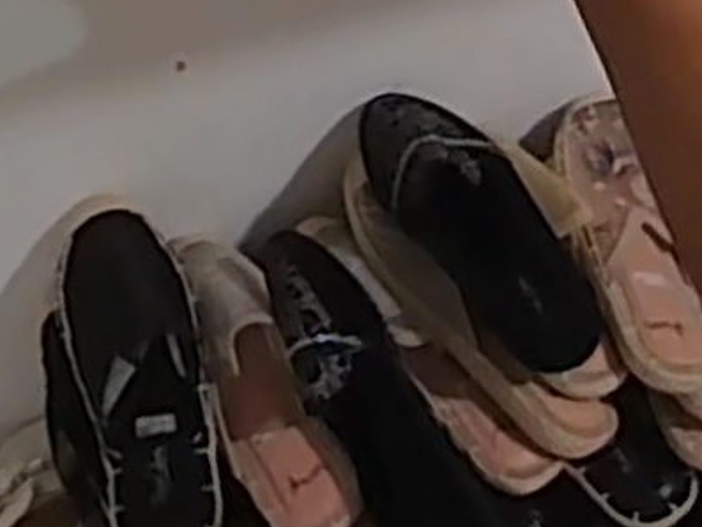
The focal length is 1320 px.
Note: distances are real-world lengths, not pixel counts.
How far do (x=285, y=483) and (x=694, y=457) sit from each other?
0.263 metres

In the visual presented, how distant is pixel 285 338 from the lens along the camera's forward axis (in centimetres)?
82.6

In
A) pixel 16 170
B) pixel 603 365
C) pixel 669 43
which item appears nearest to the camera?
pixel 669 43

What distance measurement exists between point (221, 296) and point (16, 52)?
201 mm

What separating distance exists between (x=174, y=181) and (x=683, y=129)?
0.577 metres

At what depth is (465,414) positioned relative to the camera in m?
0.850

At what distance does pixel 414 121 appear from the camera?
886mm

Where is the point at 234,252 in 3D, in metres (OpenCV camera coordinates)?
(-0.082, -0.008, 0.942)

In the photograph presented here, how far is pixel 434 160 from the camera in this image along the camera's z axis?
83.5cm

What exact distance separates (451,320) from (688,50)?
18.87 inches

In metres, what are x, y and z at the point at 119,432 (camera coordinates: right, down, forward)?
(-0.145, 0.106, 0.839)

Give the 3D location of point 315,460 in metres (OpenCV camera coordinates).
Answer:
(-0.022, 0.125, 0.841)

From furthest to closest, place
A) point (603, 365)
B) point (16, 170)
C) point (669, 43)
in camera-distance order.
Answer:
1. point (16, 170)
2. point (603, 365)
3. point (669, 43)

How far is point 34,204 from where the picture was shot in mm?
915

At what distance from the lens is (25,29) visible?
81.7cm

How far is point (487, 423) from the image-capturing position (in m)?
0.844

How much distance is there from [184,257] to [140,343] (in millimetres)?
101

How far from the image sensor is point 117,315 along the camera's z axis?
2.820 feet

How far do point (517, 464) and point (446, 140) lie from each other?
21.5cm

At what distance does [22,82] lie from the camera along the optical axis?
0.839 meters

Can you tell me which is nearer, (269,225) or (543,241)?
(543,241)

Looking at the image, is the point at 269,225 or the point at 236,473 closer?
the point at 236,473
